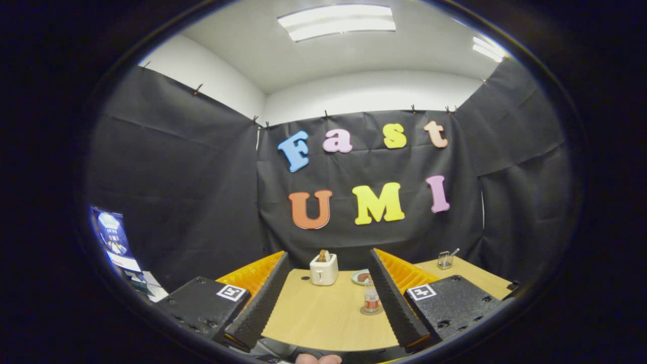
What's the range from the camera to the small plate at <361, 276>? 80.7cm.
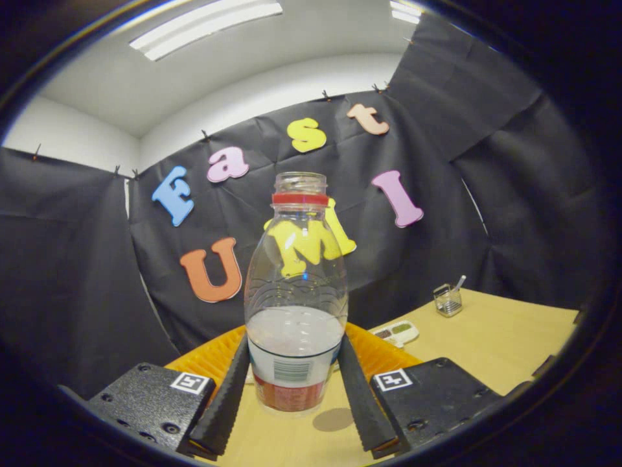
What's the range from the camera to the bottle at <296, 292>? 9.6cm.
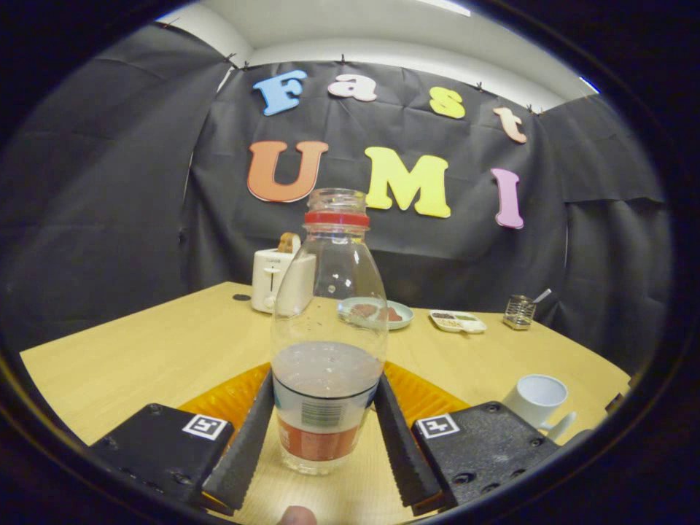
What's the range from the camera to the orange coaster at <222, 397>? 8.6cm.
